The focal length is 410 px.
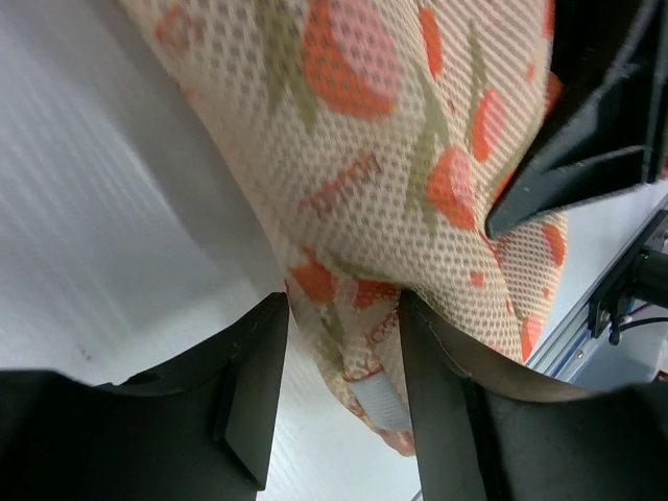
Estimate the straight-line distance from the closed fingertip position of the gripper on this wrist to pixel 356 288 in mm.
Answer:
11

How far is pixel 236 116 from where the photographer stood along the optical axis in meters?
0.11

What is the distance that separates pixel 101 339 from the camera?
0.429ft

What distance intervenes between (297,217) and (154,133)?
50mm

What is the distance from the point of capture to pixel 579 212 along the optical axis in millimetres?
358

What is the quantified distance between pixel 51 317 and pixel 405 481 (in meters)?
0.27

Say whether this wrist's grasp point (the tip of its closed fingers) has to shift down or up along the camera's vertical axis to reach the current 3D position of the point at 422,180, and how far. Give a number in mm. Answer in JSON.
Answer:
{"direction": "up", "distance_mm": 41}

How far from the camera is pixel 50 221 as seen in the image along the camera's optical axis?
0.11 metres

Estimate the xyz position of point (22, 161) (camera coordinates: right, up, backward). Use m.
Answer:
(-0.082, 0.023, -0.104)

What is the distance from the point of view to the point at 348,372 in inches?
6.14

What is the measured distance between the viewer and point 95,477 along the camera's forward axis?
0.04 m

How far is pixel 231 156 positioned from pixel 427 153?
0.06m

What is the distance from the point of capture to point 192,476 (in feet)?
0.22

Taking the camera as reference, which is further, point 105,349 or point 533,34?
point 533,34

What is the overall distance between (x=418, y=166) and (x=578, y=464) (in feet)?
0.32

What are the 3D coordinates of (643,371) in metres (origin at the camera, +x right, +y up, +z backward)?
(0.540, -0.213, -0.716)

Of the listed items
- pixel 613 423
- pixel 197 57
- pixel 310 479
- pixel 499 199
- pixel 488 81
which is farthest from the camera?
pixel 310 479

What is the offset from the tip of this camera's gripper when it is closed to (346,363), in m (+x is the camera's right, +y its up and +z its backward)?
(0.002, -0.024, -0.006)

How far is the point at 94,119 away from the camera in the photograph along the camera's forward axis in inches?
4.38

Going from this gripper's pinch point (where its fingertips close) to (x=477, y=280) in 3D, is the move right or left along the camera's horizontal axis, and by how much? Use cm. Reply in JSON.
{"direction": "right", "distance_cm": 5.1}

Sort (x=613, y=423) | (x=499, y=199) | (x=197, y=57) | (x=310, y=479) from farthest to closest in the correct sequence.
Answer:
(x=310, y=479)
(x=499, y=199)
(x=197, y=57)
(x=613, y=423)

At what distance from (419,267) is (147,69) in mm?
102

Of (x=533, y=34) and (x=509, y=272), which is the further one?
(x=509, y=272)

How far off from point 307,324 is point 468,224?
68 mm

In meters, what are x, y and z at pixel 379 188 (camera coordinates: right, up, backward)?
(0.012, 0.019, -0.123)

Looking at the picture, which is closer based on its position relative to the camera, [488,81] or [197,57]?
[197,57]

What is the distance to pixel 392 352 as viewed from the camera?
0.504ft
